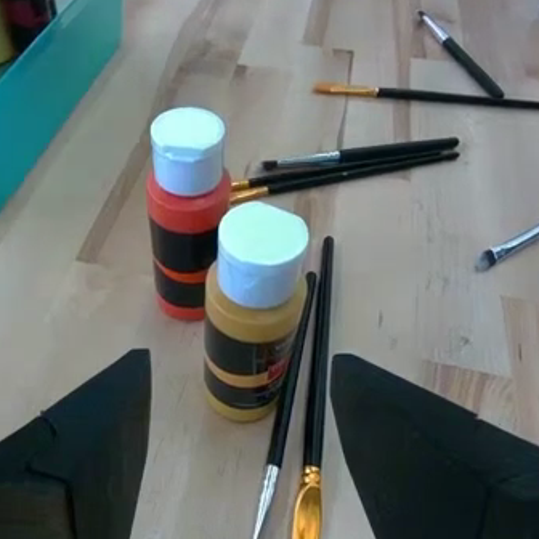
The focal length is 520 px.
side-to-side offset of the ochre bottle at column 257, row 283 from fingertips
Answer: Right: 0.9 centimetres
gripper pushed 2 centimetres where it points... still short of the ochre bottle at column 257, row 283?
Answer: Yep
